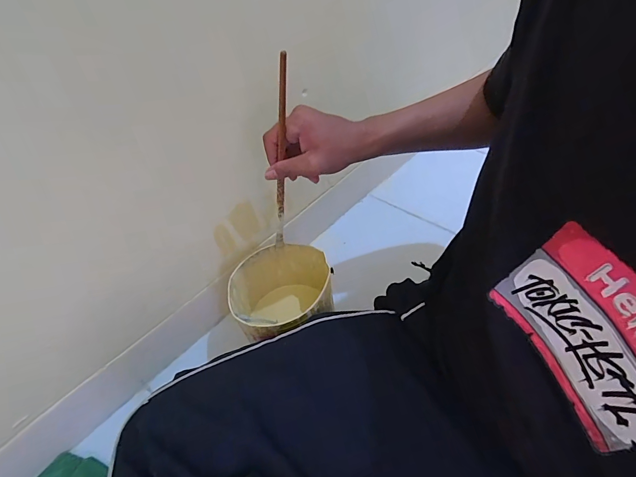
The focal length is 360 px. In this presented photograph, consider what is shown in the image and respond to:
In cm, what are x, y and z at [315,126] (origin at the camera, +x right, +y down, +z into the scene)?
(-0.3, -12.3, 38.8)

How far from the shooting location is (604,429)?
214mm

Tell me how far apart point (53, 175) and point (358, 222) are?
545mm

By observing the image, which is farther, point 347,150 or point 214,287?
point 214,287

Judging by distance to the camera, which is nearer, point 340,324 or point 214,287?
point 340,324

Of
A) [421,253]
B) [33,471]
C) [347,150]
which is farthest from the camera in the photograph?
[421,253]

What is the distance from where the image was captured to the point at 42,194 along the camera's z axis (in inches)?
16.12

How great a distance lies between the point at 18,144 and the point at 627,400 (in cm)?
55.0

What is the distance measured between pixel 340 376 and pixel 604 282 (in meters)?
0.258

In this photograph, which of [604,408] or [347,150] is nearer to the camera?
[604,408]

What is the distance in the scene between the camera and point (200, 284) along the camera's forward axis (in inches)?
22.79

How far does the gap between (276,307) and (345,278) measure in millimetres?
152

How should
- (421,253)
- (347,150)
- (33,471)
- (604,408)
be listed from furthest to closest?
1. (421,253)
2. (33,471)
3. (347,150)
4. (604,408)

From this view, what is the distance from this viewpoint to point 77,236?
0.450 meters

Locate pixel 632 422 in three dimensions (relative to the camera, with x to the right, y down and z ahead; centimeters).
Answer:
(17.7, 10.3, 20.0)

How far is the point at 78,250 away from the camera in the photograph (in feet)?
1.500

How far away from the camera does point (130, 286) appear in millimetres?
517

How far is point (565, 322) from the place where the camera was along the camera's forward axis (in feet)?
0.776

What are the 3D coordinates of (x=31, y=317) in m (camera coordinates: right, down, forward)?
(-0.362, 0.100, 0.448)

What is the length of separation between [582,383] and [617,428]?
0.027m

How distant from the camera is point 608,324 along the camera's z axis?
0.213 metres

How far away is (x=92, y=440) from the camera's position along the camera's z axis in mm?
532

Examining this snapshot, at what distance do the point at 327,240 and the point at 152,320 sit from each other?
369 mm
